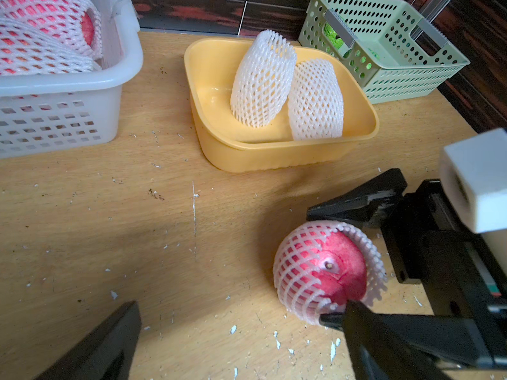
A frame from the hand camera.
Along the approach vector, what's the offset from the TCP to the netted red apple at (332,272)? Report lengths in meters.
approximately 0.053 meters

Sideways, where's the netted red apple at (332,272) compared to the fingertips? Report lengths in meters.
right 0.070 meters

